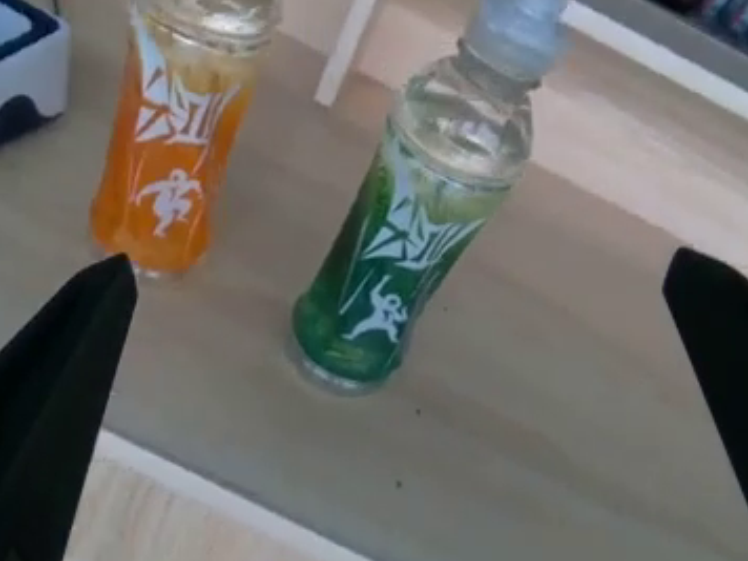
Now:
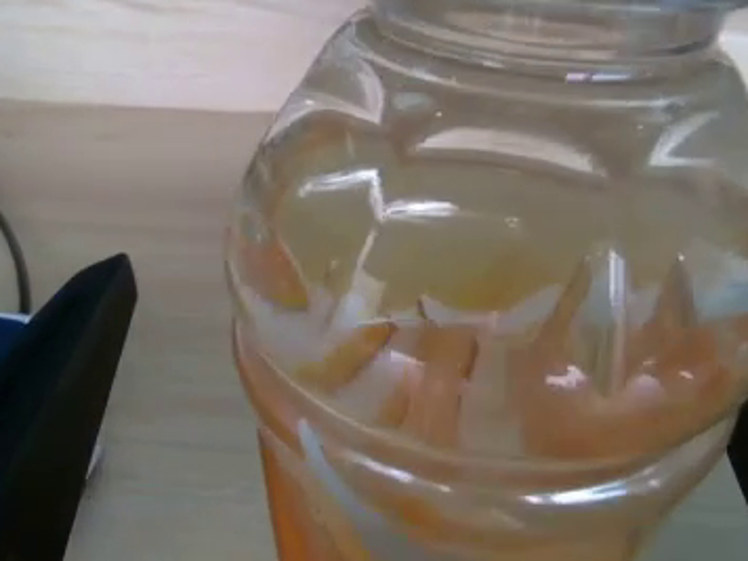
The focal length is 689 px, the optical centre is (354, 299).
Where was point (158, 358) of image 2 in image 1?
[112, 96]
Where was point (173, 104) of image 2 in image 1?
out of view
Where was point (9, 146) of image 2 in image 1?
out of view
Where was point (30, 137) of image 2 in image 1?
out of view
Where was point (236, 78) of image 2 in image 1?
out of view
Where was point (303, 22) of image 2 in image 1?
out of view
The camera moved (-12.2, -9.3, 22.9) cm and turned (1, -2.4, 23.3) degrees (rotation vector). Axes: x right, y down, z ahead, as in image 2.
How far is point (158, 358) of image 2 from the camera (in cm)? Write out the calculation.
Match in image 1: (112, 96)
Lens distortion: small
Corrected for the turn = (112, 96) rotated by (-1, 2.4, -23.3) degrees = (87, 216)
Disparity in y = 216 - 358 = -142 px
Pixels from centre = 216 - 299 = -83 px
Depth = (focal length * move down - pixels from centre * move ahead) / disparity = (689 * (-9.3) - (-83) * 22.9) / (-142) = (-6407.7 - (-1900.7)) / (-142) = -4507 / (-142) = 31.7 cm
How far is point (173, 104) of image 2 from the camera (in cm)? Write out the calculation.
Match in image 1: out of view, so can't triangulate
Estimated depth ~ 50.8 cm
